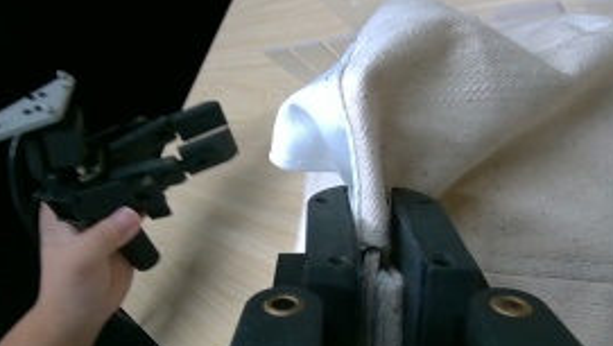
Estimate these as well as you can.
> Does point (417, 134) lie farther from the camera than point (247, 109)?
No
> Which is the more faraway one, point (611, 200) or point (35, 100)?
Point (35, 100)
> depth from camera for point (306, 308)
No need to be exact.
Roughly 69 millimetres
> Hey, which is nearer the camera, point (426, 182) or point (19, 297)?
Point (426, 182)
